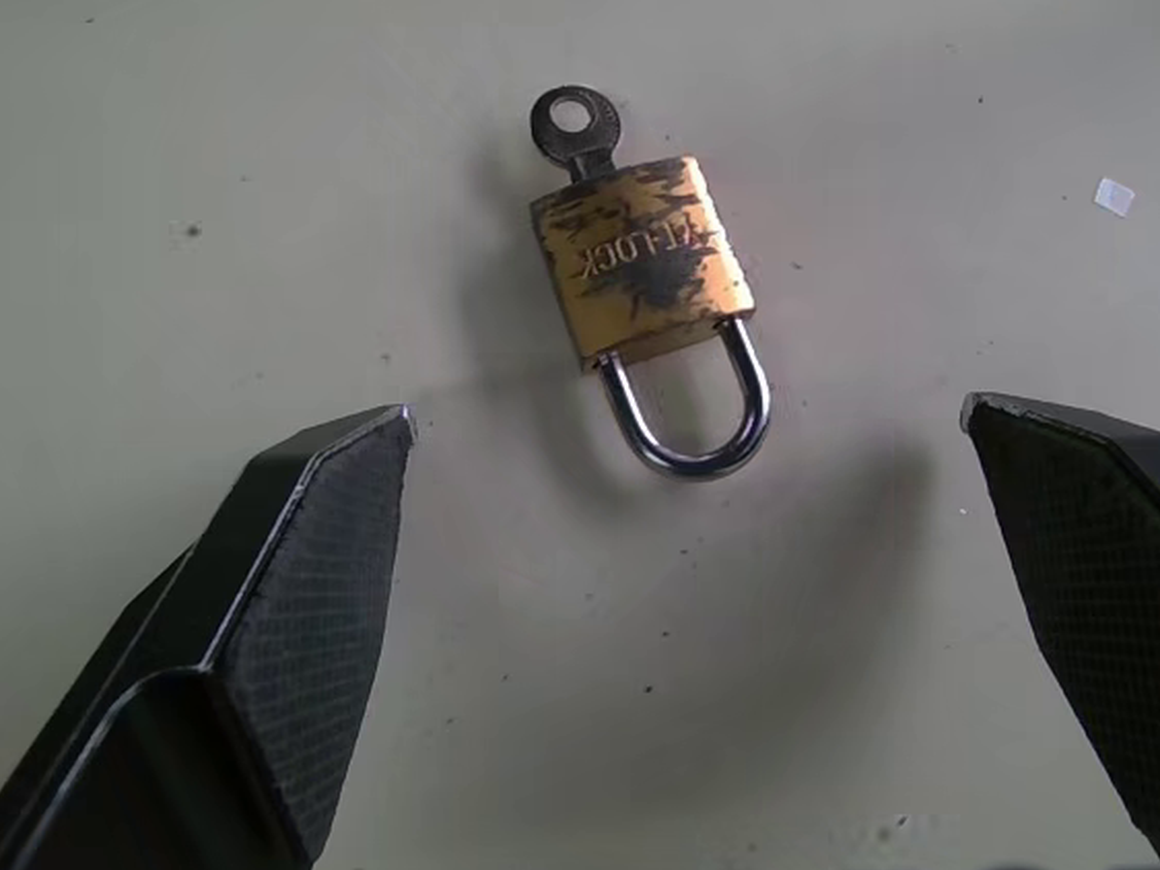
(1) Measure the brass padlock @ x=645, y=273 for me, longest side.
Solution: About 5.8 cm
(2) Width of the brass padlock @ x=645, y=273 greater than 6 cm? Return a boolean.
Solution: False
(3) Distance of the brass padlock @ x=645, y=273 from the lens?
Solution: About 10.1 cm
